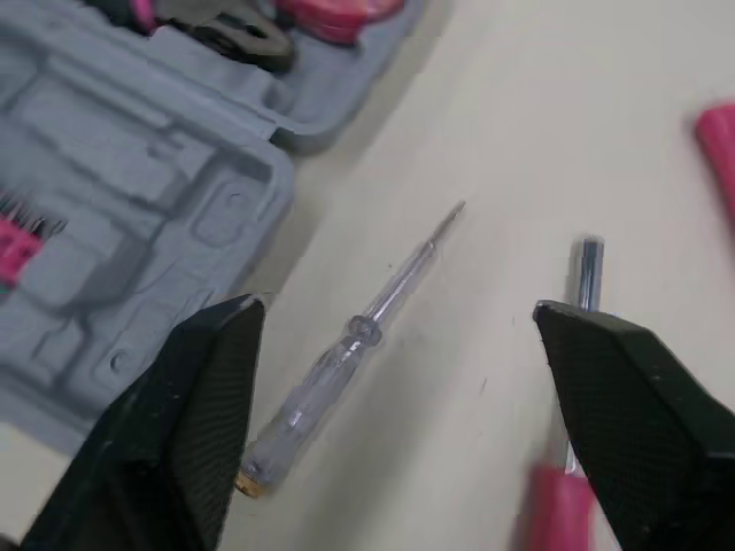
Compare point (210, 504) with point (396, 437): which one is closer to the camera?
Point (210, 504).

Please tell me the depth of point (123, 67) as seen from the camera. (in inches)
About 6.9 inches.

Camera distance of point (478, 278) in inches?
About 7.3 inches.

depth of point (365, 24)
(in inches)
About 7.5 inches.

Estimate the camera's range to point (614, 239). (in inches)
About 7.6 inches.

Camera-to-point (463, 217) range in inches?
About 7.5 inches.

